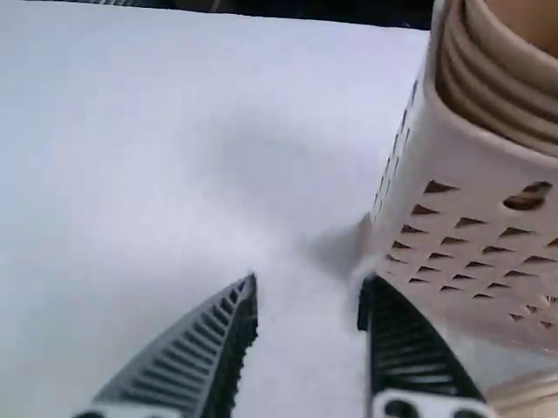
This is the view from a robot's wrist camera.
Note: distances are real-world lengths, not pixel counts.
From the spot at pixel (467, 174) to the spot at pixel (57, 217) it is 265 mm.
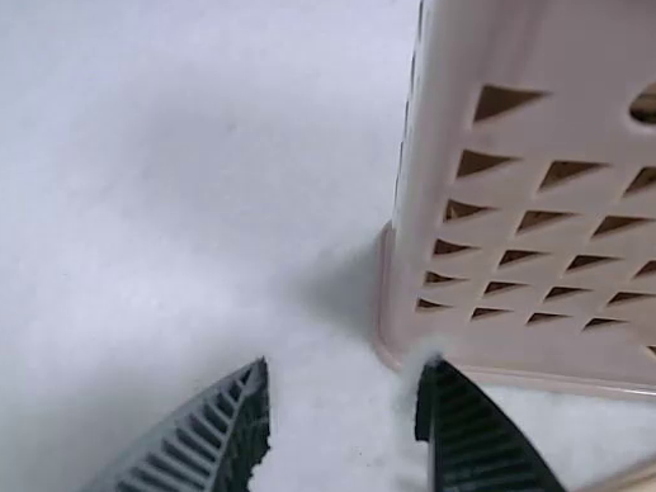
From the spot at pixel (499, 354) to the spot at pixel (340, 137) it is 128 mm.
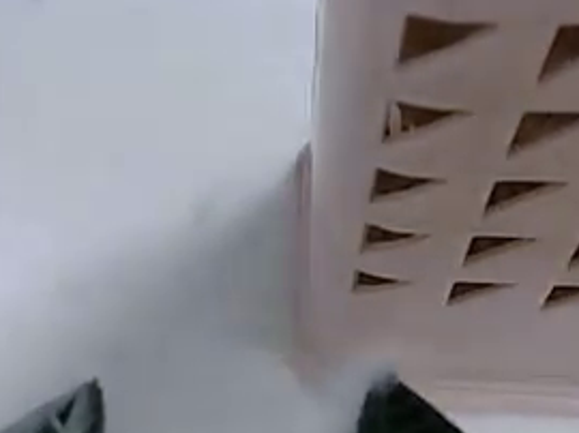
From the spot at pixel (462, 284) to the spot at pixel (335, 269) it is 20 mm.
